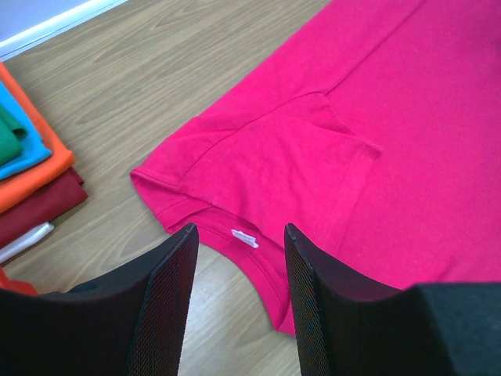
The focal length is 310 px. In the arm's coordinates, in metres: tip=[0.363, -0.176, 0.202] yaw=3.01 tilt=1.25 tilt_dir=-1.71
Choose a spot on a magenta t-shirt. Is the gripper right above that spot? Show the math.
Magenta t-shirt: at (358, 137)
Spot straight below the gripper: (241, 275)
Gap right in the image ≈ 0.140 m
Gap up in the image ≈ 0.160 m
Image right, in the arm's axes = (cos(yaw), sin(yaw)) = (cos(3.01), sin(3.01)) = (-0.991, 0.131)
Image up, in the arm's axes = (-sin(yaw), cos(yaw)) = (-0.131, -0.991)
Move = gap right × image right + gap up × image up = 0.140 × (-0.991, 0.131) + 0.160 × (-0.131, -0.991) = (-0.160, -0.140) m
New position = tip + move = (0.363, -0.176) + (-0.160, -0.140) = (0.203, -0.316) m
Length of the move = √((-0.160)² + (-0.140)²) = 0.213 m
Lined up (within 0.02 m)? 0.213 ≥ 0.02, so no
